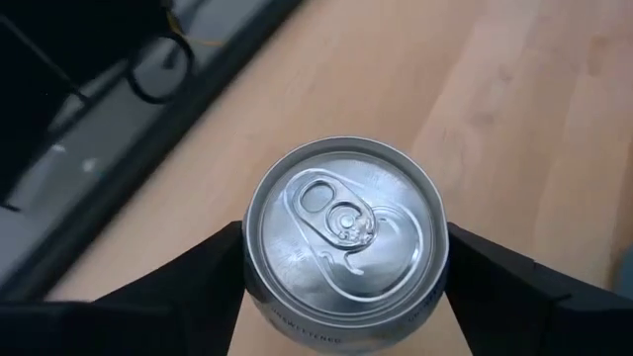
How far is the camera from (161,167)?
0.794ft

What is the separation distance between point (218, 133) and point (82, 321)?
0.753 feet

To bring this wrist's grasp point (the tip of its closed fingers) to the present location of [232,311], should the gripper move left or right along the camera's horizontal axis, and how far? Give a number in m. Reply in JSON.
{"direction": "left", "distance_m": 0.033}

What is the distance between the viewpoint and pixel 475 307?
0.270 feet

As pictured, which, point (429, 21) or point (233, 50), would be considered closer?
point (233, 50)

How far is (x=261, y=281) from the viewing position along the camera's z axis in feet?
0.275

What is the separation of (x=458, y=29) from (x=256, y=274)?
1.003ft

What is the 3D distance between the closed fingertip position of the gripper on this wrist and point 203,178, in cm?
16.1

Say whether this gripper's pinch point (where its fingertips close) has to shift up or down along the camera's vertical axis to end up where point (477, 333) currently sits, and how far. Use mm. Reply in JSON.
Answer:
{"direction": "down", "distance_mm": 20}

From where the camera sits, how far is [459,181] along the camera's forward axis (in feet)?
0.747

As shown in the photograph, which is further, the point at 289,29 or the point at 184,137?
the point at 289,29

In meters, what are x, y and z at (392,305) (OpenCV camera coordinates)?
(0.018, 0.031, 0.080)

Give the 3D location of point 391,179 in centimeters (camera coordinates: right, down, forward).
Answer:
(2.1, 0.0, 9.4)

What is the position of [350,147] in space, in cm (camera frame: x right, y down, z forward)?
(1.0, -1.0, 9.8)

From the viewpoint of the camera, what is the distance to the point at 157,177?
23.9cm

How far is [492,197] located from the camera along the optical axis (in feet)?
0.726

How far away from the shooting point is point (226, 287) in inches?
3.15

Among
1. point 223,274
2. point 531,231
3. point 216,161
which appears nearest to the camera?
point 223,274

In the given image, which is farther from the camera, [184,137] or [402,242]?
[184,137]

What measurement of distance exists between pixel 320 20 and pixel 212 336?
0.996 ft

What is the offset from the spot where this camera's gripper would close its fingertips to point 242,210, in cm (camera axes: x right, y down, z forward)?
(-6.4, 0.1, 11.5)

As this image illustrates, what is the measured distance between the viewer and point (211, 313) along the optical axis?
72mm

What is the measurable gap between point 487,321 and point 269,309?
0.178 ft

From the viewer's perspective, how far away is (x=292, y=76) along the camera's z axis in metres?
0.277

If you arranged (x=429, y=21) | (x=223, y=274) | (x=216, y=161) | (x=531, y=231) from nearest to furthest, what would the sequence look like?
(x=223, y=274) → (x=531, y=231) → (x=216, y=161) → (x=429, y=21)

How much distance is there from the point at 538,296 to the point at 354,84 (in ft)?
0.767

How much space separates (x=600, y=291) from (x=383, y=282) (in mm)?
44
